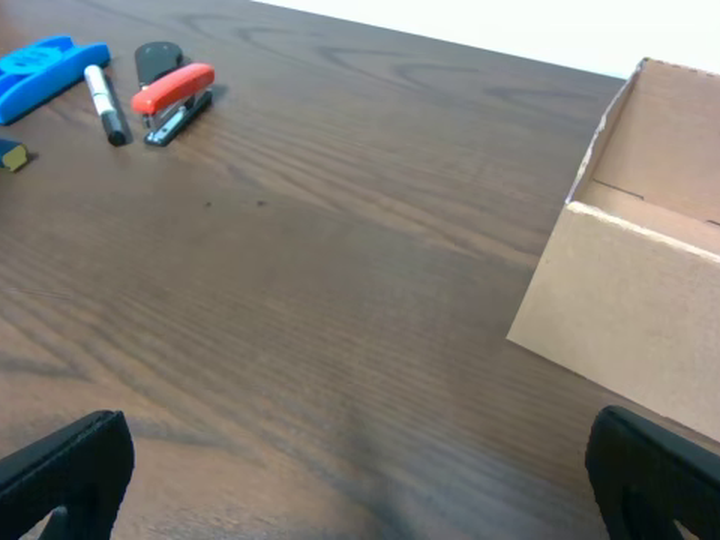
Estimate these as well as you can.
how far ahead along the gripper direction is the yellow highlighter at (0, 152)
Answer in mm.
289 mm.

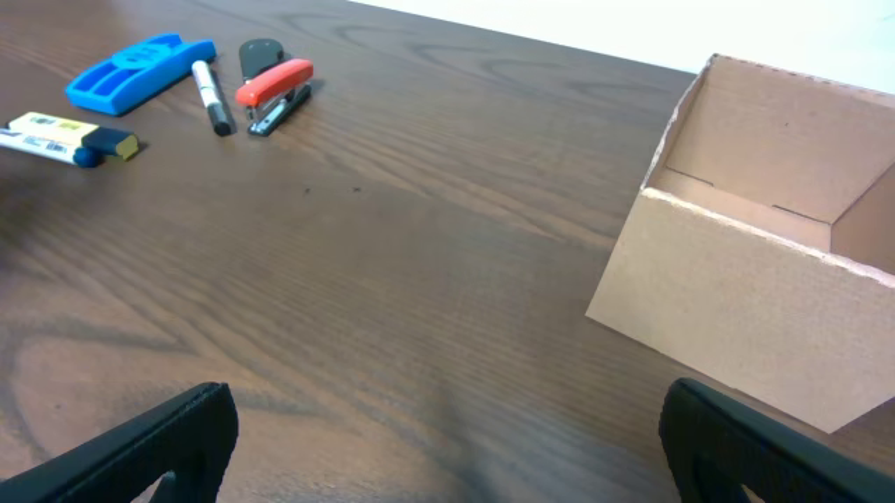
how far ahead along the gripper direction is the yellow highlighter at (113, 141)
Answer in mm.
289 mm.

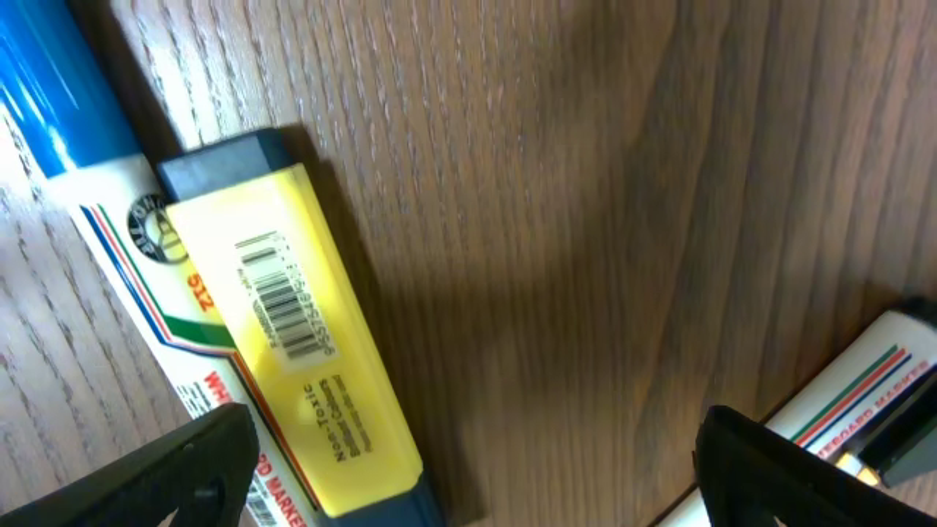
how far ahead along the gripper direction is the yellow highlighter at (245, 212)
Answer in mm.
10 mm.

